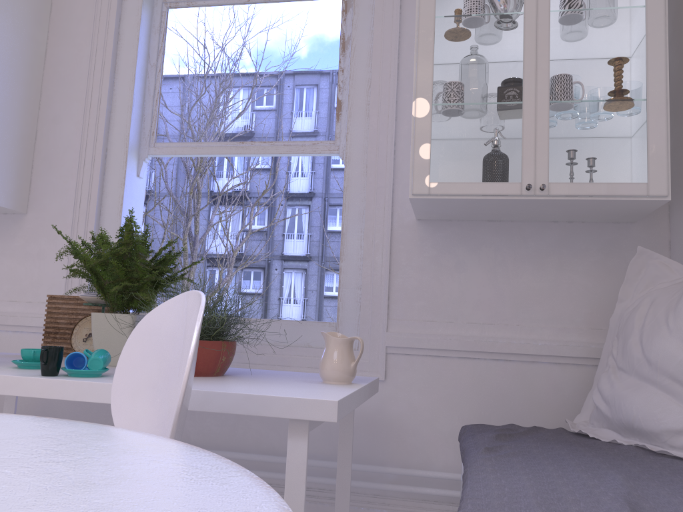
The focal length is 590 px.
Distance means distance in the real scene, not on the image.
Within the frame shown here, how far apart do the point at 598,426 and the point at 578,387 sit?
0.31 m

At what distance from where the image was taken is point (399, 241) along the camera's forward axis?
2.40 metres

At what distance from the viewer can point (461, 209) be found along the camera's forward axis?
2.16 metres

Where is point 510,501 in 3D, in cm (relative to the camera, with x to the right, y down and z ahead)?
(31, 46, 110)

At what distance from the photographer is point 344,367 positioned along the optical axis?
1733 mm

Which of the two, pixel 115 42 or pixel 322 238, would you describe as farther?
pixel 322 238

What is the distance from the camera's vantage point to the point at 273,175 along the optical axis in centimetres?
611

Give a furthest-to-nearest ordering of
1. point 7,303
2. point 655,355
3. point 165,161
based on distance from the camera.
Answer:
1. point 165,161
2. point 7,303
3. point 655,355

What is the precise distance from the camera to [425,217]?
2335mm

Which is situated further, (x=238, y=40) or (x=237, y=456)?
(x=238, y=40)

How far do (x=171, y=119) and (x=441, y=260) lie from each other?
1466 mm

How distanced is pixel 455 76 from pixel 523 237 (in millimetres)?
688

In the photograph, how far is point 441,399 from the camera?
2.29 metres

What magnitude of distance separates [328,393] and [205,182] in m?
5.10

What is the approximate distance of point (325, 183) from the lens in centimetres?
600

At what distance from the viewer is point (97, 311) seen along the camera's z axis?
2.28 meters

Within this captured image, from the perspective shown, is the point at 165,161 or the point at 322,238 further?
the point at 165,161

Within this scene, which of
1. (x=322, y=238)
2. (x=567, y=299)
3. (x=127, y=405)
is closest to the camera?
(x=127, y=405)

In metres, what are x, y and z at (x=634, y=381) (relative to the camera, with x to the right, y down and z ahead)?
(0.89, 0.38, 1.81)

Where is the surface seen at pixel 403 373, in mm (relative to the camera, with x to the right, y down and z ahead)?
(245, 463, 2327)

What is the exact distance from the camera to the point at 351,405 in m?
1.52

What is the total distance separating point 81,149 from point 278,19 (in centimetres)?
110

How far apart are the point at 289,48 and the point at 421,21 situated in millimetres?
873
